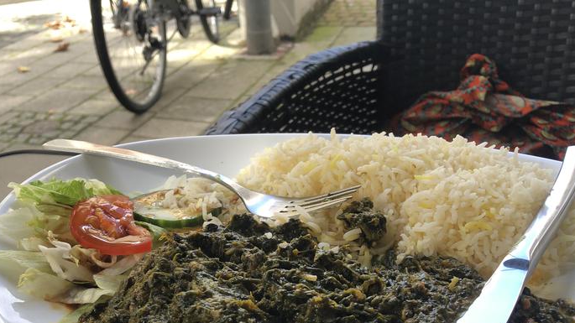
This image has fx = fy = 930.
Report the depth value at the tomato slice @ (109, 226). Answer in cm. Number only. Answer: 53.9
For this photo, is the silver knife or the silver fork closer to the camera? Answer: silver knife
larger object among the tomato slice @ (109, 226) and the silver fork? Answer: silver fork
